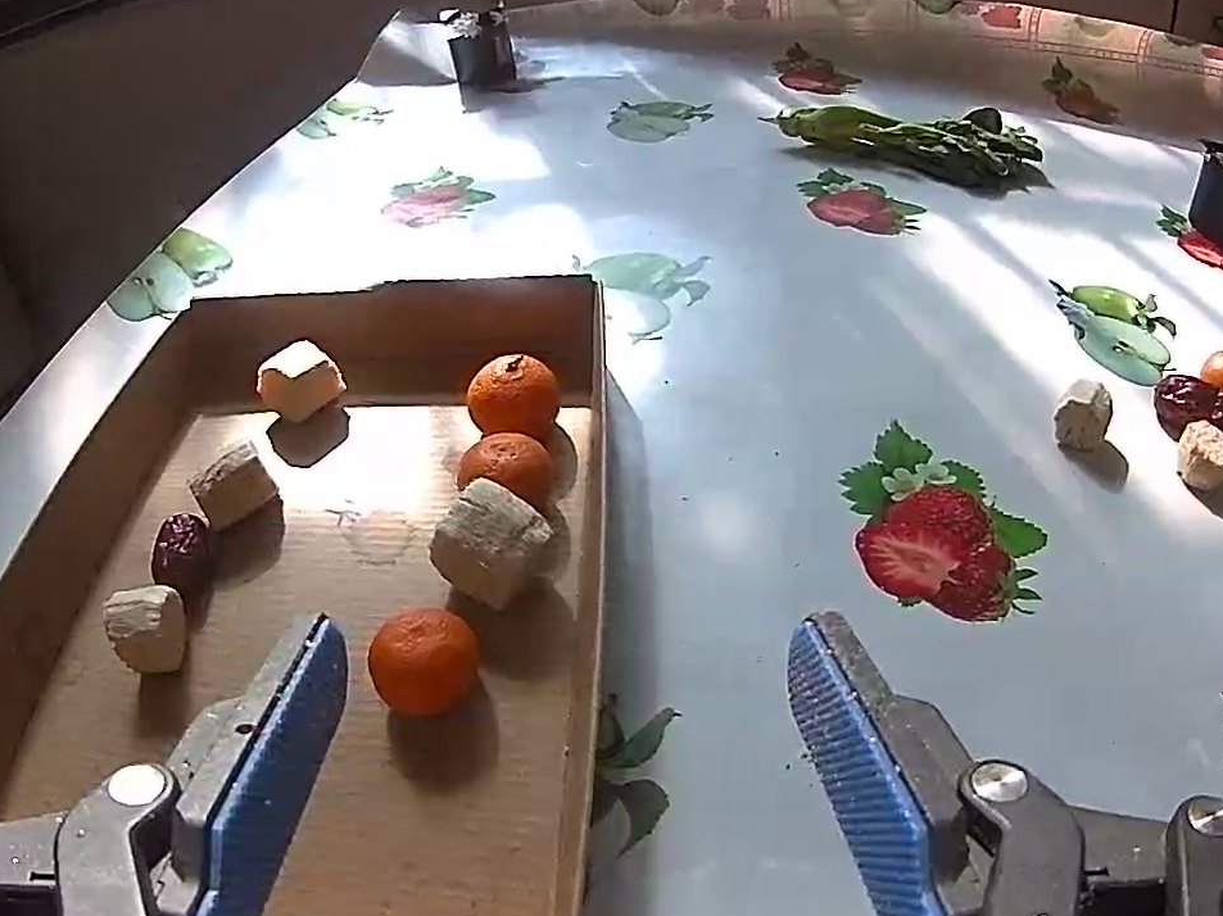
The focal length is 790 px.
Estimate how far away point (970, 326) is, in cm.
34.5
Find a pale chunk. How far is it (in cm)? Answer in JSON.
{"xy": [140, 617], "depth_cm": 22.0}
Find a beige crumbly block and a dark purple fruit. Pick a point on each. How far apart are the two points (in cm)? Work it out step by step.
Beige crumbly block: pixel (490, 543), depth ≈ 23.3 cm
Dark purple fruit: pixel (184, 554), depth ≈ 25.2 cm
Gap across the image ≈ 11.3 cm
Depth gap = 25.2 - 23.3 = 1.9 cm
Total distance = √(gap across the image² + depth gap²) = √(11.3² + 1.9²) = 11.5 cm
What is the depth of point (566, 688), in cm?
22.5
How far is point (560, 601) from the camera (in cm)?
24.9
